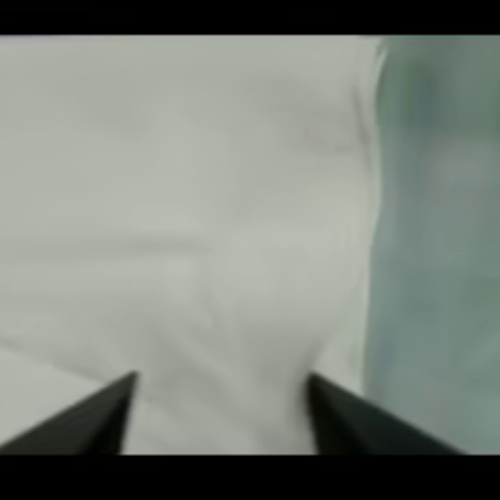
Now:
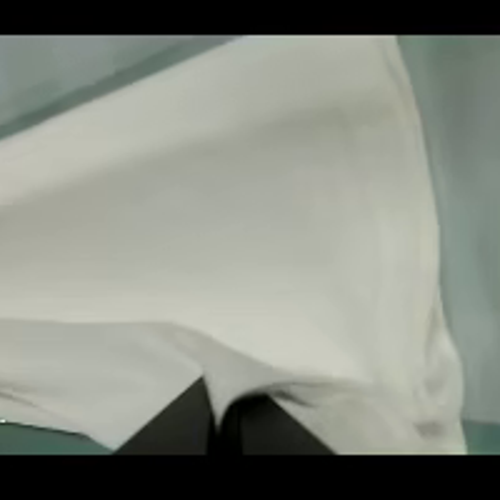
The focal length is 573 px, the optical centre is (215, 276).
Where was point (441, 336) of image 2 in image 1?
[344, 369]
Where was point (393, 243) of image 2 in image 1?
[317, 275]
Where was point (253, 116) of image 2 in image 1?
[192, 108]
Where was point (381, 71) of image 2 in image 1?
[341, 102]
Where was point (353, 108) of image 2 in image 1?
[304, 131]
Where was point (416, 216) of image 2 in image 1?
[345, 256]
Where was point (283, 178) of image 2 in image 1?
[215, 182]
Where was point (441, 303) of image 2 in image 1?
[351, 341]
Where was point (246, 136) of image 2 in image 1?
[180, 127]
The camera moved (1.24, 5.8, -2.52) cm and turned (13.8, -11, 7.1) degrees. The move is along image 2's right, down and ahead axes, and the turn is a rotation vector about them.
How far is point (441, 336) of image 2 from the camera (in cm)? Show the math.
Match in image 1: (344, 369)
Lens distortion: small
Corrected for the turn = (344, 369) rotated by (-13.8, 11, -7.1) degrees = (503, 505)
Shift in y = 505 - 336 = 169 px
Pixels from centre = 505 - 276 = 229 px
Depth = (focal length · move down - pixels from centre · move ahead) / shift = (573 · 5.8 - 229 · (-2.52)) / 169 = (3323.4 - (-577.08)) / 169 = 3900.48 / 169 = 23.1 cm
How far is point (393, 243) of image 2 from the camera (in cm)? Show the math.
Match in image 1: (317, 275)
Lens distortion: small
Corrected for the turn = (317, 275) rotated by (-13.8, 11, -7.1) degrees = (449, 399)
Shift in y = 399 - 243 = 156 px
Pixels from centre = 399 - 276 = 123 px
Depth = (focal length · move down - pixels from centre · move ahead) / shift = (573 · 5.8 - 123 · (-2.52)) / 156 = (3323.4 - (-309.96)) / 156 = 3633.36 / 156 = 23.3 cm
